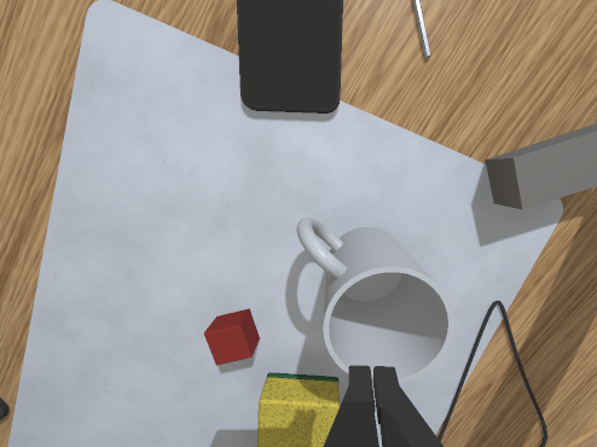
<question>Can you see if the mug at (378, 302) is left of the fingertips?</question>
<answer>no</answer>
<question>Which way, and how far, should the hand shift sideways to be centered on the phone at (290, 30)?</question>
<answer>I'd say 4.9 cm to the left.</answer>
<question>lateral offset of the hex key at (416, 4) from the gripper fingers?</question>
<answer>I'd say 4.0 cm to the right.</answer>
<question>Relative to where the hand is now, is the sponge at (293, 430) left or right?</question>
<answer>Confirmed: left.</answer>
<question>Going by the picture from the wrist, should the gripper shift up or shift down to point at the phone at (290, 30)?</question>
<answer>The gripper should go up.</answer>
